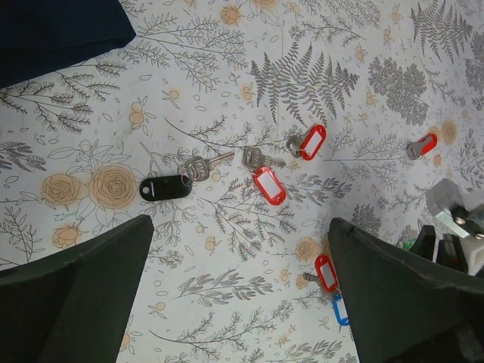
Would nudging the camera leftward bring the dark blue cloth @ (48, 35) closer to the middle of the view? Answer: yes
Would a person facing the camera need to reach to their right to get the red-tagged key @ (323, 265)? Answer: no
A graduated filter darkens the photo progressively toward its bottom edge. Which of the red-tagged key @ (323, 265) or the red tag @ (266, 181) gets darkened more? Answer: the red-tagged key
